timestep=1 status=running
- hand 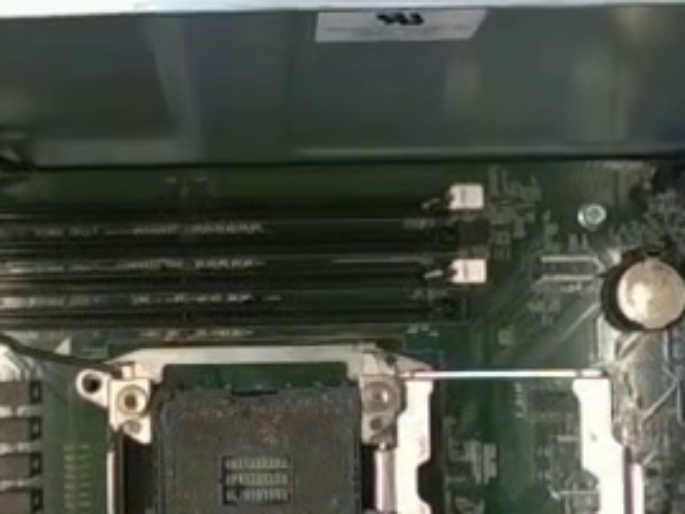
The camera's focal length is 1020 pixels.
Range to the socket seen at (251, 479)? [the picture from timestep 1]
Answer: 28.4 cm
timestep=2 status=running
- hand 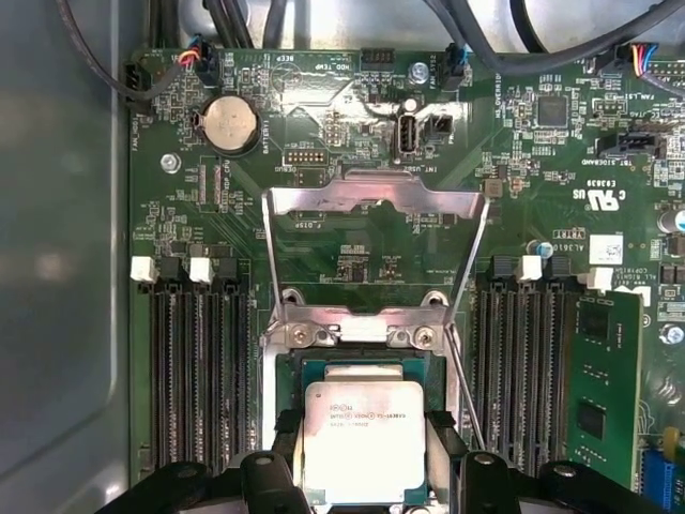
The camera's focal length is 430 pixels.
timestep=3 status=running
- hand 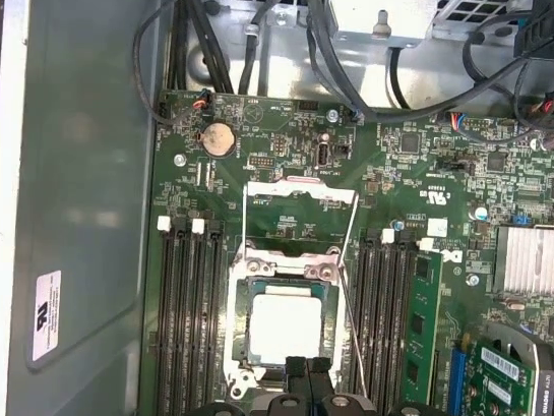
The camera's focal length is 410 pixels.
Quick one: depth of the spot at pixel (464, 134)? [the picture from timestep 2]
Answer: 16.3 cm
